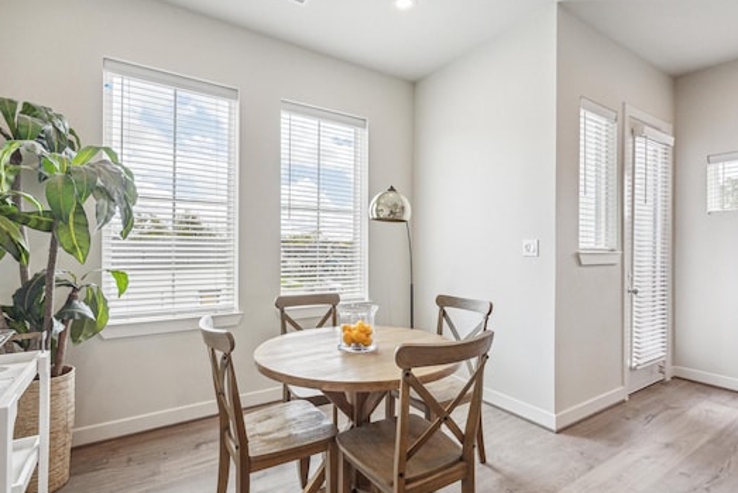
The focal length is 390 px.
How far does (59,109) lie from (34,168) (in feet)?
2.48

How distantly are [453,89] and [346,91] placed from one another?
989 millimetres

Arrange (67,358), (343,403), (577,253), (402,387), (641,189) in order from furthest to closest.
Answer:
(641,189), (577,253), (67,358), (343,403), (402,387)

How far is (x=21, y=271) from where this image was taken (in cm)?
210

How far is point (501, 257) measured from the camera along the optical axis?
3.16 meters

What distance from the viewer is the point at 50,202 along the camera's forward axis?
173 centimetres

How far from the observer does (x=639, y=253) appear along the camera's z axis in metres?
3.46

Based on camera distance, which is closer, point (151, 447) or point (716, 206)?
point (151, 447)

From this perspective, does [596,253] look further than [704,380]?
No

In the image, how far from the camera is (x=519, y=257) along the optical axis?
3012 mm

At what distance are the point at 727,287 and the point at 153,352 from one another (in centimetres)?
486

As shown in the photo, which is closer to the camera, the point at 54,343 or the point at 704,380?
the point at 54,343

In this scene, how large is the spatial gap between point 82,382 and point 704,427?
4.28 m

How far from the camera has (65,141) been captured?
2.20 metres

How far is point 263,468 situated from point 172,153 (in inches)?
88.3

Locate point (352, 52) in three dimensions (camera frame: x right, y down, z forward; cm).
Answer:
(-15, -171, 348)

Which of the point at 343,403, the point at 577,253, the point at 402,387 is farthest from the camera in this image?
the point at 577,253

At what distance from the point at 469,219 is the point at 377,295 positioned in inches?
44.8

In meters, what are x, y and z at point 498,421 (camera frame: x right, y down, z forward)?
(0.96, 1.30, 2.90)

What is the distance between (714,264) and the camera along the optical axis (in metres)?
3.65

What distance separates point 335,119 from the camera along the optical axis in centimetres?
359

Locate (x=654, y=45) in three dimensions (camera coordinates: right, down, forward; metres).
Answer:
(2.42, -1.70, 3.33)

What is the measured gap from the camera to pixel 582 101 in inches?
116
